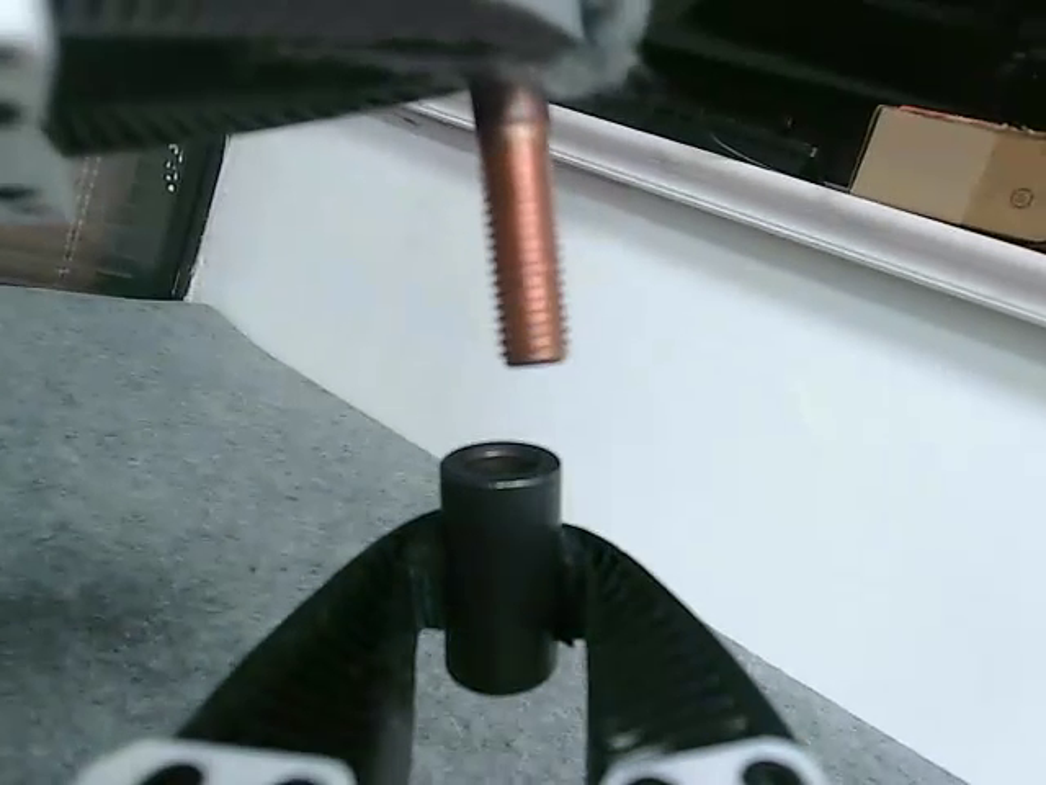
The real width of the black sleeve at (502, 558) is roughly 0.8 inches.
The distance between the lens and the black sleeve at (502, 558) is 4.4 inches.
The length of the black sleeve at (502, 558) is about 1.6 inches.
